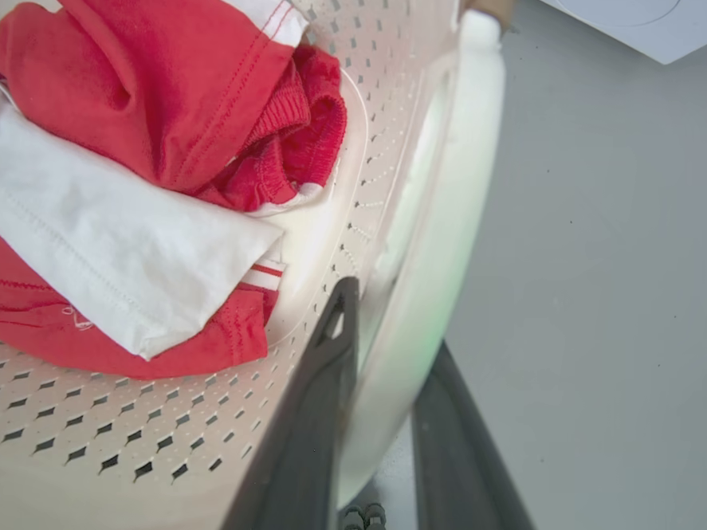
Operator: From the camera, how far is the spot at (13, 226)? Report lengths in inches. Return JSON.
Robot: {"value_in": 8}
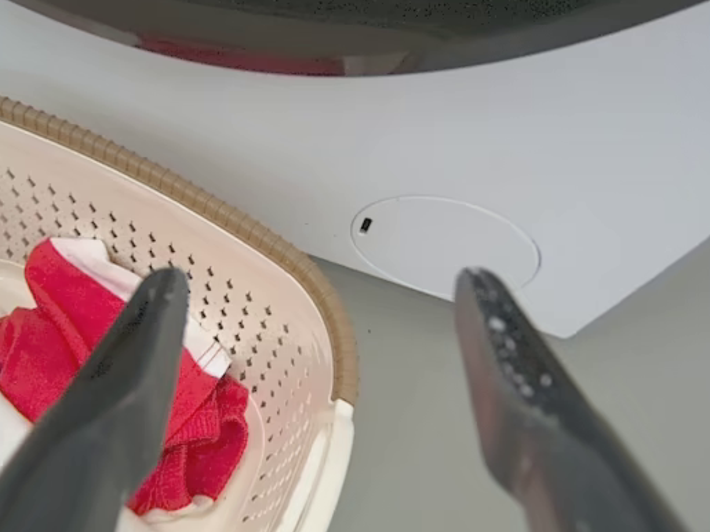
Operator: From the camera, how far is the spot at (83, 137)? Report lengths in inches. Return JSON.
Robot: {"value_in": 13}
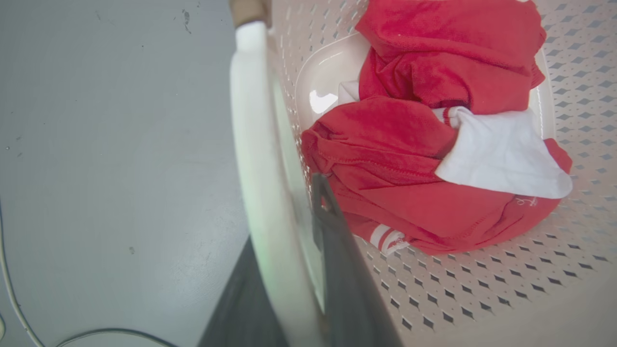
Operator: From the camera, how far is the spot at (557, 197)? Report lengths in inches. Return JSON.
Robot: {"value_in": 8}
